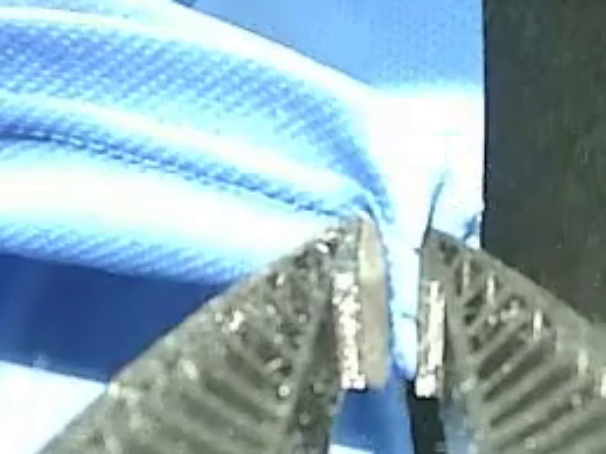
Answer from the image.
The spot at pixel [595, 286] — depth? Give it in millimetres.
236 millimetres

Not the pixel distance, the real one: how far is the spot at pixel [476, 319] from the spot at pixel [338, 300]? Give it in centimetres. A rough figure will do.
2 centimetres

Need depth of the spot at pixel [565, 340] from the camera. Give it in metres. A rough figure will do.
0.11 metres

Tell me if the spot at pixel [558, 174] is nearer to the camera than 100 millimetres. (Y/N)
N

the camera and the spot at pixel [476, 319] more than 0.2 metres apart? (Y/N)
N

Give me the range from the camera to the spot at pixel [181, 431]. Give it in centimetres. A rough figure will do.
10 centimetres

